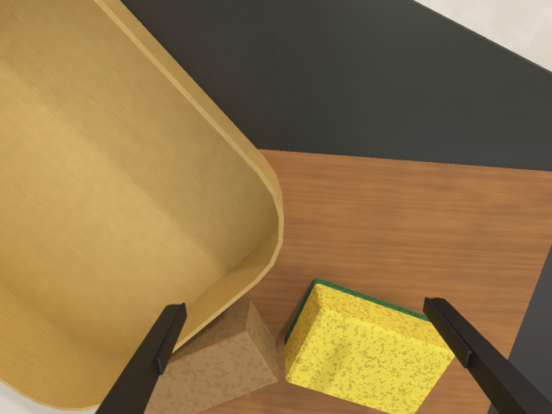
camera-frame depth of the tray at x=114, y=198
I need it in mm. approximately 173 mm
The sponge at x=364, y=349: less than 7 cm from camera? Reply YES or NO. NO
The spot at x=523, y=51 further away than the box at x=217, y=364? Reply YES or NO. YES
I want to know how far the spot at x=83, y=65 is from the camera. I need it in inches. approximately 6.0 in
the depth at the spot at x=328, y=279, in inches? approximately 7.6 in
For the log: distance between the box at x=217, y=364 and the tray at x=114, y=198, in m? approximately 0.118 m
